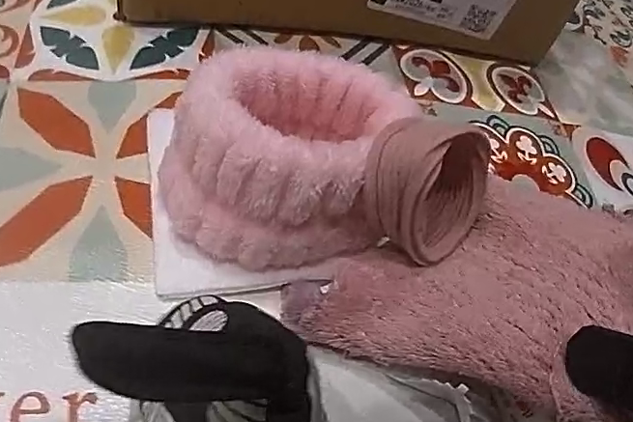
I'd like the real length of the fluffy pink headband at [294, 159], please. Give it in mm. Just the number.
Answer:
100
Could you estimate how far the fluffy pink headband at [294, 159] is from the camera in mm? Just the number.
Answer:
159
